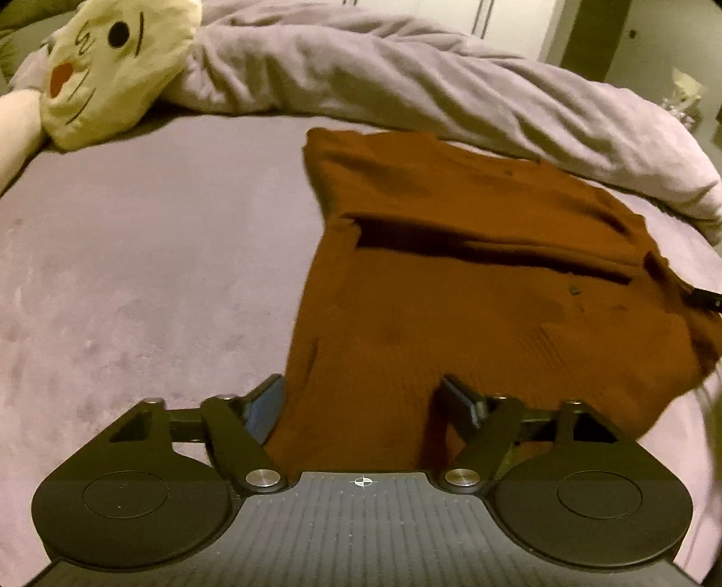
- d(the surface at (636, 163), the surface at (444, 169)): 431 millimetres
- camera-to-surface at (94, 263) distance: 208 millimetres
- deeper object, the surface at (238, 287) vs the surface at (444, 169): the surface at (444, 169)
